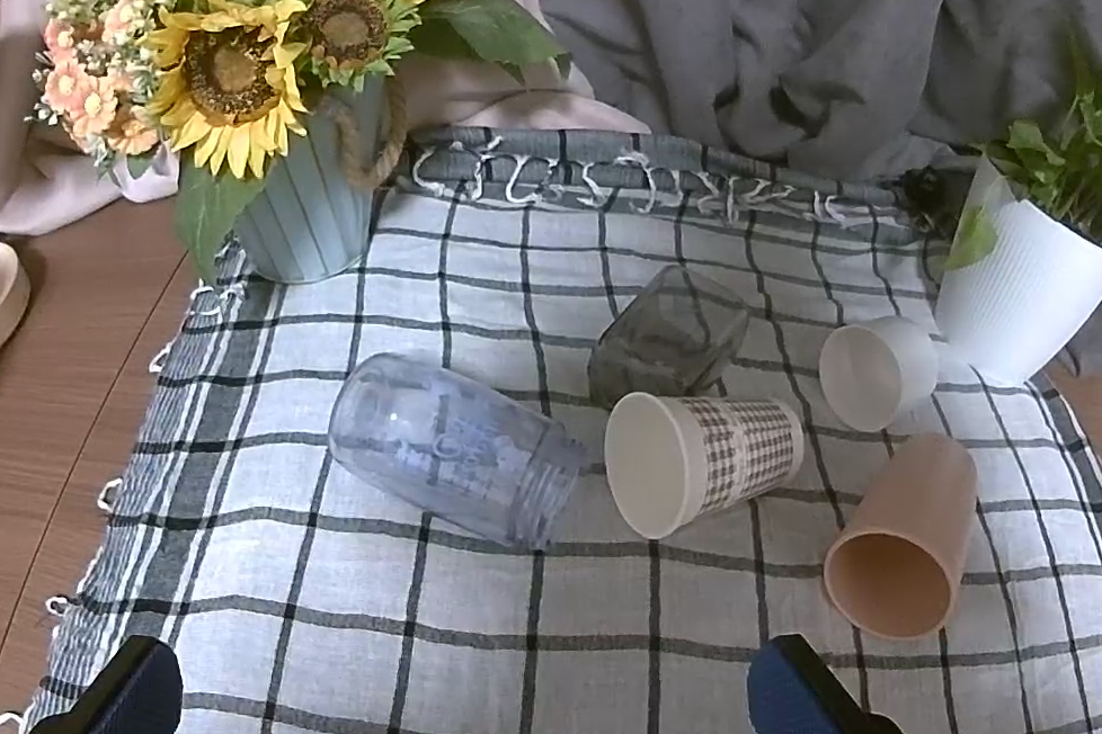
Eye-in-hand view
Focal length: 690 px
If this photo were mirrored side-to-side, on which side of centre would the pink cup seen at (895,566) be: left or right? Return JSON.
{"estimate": "left"}
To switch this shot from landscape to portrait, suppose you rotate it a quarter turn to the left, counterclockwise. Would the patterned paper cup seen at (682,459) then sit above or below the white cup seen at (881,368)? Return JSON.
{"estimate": "below"}
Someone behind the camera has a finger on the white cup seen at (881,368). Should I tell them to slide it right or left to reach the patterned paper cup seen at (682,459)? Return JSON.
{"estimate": "left"}
